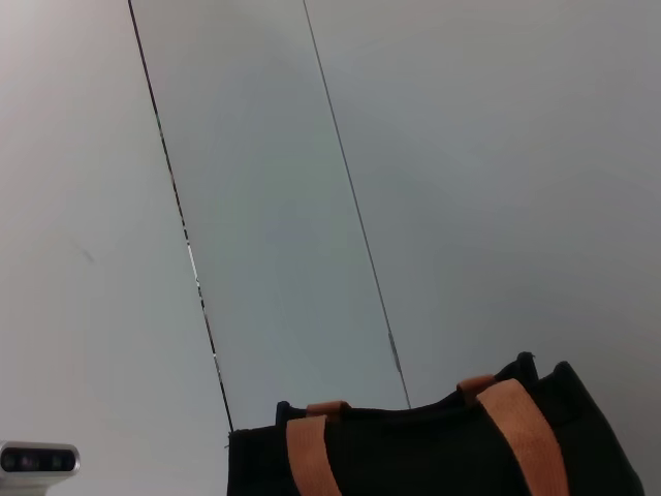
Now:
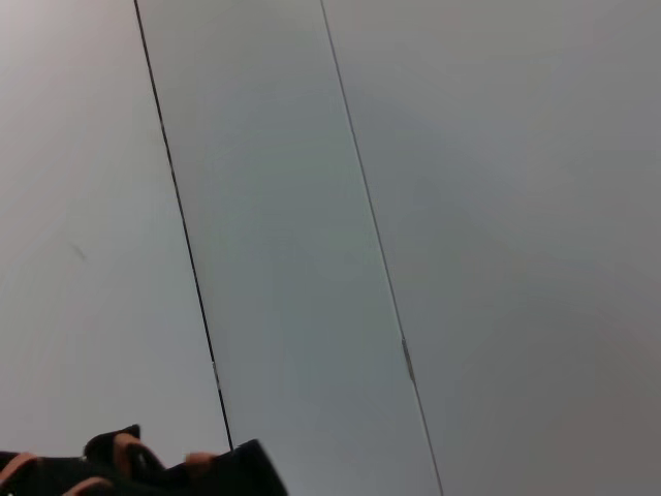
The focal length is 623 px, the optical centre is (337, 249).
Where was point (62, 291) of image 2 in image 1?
[72, 291]
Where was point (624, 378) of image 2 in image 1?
[582, 364]
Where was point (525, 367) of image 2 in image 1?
[497, 355]
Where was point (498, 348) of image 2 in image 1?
[474, 339]
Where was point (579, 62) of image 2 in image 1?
[541, 85]
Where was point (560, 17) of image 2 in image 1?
[524, 44]
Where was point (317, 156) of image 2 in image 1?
[308, 164]
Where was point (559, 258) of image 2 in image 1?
[525, 259]
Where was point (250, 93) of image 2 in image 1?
[244, 103]
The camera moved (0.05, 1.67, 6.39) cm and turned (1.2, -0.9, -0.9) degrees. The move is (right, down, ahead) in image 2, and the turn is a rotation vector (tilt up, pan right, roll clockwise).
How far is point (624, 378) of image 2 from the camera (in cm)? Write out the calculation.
Match in image 1: (582, 364)
Lens distortion: small
Without the rotation = (582, 364) rotated by (-1.2, 0.9, 0.9) degrees = (592, 382)
Shift in x = 592 - 624 = -32 px
Pixels from centre = 592 - 337 = 255 px
Depth = (focal length × move right - pixels from centre × move ahead) / shift = (623 × 0.05 - 255 × 6.39) / (-32) = (31.15 - 1629.45) / (-32) = -1598.3 / (-32) = 49.9 cm
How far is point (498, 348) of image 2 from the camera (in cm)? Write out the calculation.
Match in image 1: (474, 339)
Lens distortion: small
Without the rotation = (474, 339) rotated by (-1.2, 0.9, 0.9) degrees = (483, 355)
Shift in x = 483 - 498 = -15 px
Pixels from centre = 483 - 337 = 146 px
Depth = (focal length × move right - pixels from centre × move ahead) / shift = (623 × 0.05 - 146 × 6.39) / (-15) = (31.15 - 932.94) / (-15) = -901.79 / (-15) = 60.1 cm
